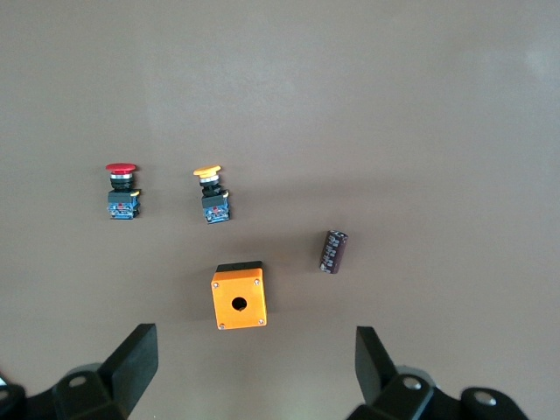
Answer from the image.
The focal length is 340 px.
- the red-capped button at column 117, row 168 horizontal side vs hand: left
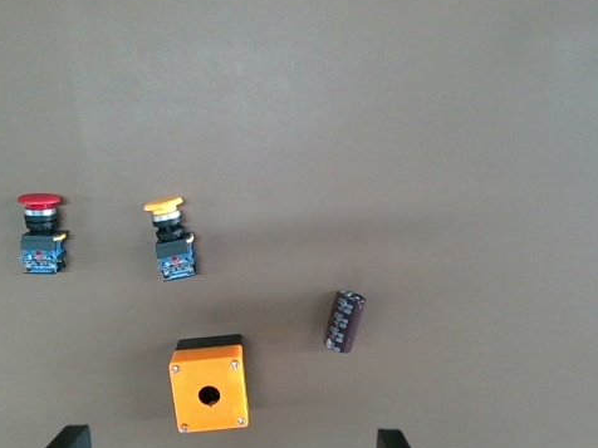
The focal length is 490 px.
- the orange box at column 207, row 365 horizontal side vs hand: left
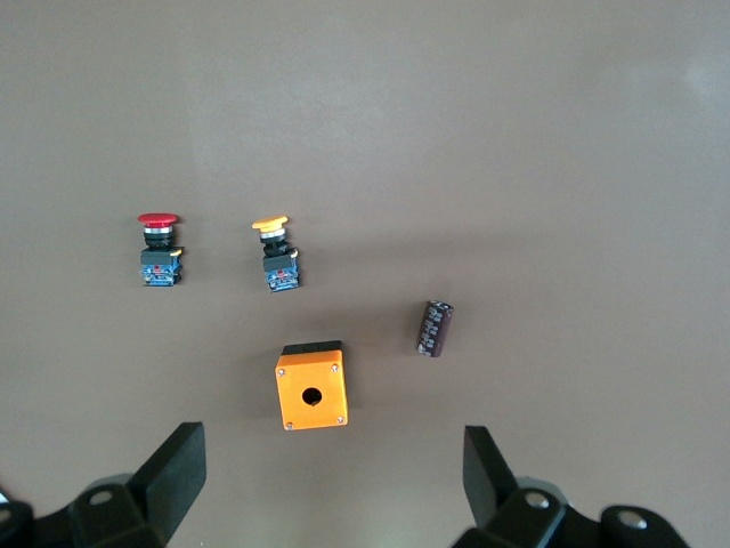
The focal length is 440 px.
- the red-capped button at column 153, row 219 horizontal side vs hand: left
